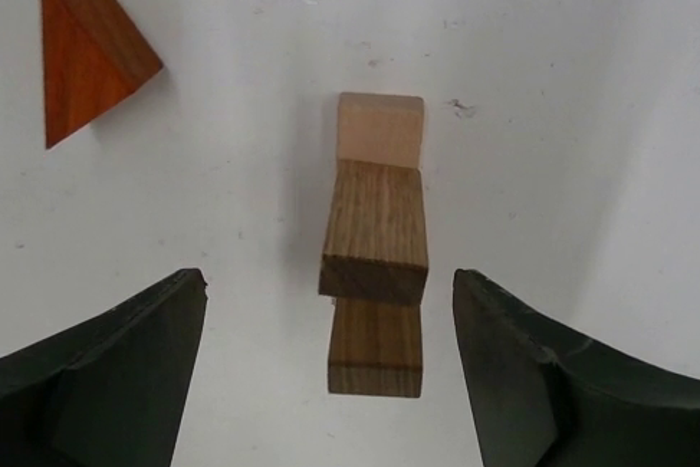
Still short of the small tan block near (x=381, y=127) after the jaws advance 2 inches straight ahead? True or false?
True.
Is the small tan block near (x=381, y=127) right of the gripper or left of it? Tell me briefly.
Going by the photo, right.
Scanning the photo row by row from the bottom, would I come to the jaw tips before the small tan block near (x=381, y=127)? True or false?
True.
